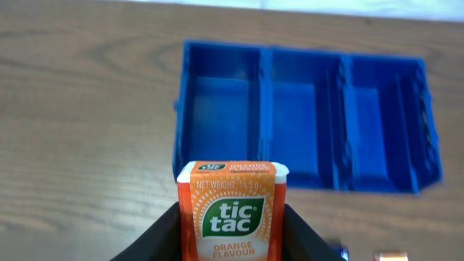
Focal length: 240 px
is the blue three-compartment tray @ (304, 123) thinner than 300 mm across Answer: Yep
Please estimate the real-world length of the blue three-compartment tray @ (304, 123), taking its longest visible dimension. A rough figure will do. Use a full sentence. Answer: At its longest, the blue three-compartment tray @ (304, 123) measures roughly 298 mm.
Estimate the distance that separates the blue three-compartment tray @ (304, 123) and the orange candy box @ (232, 209). A rough figure will do. Use a full sentence. Answer: A string stretched from the blue three-compartment tray @ (304, 123) to the orange candy box @ (232, 209) would measure 298 mm.
Pick the nearer of the orange candy box @ (232, 209) and the blue three-compartment tray @ (304, 123). Use a full sentence. Answer: Between the orange candy box @ (232, 209) and the blue three-compartment tray @ (304, 123), the lens is nearest to the orange candy box.
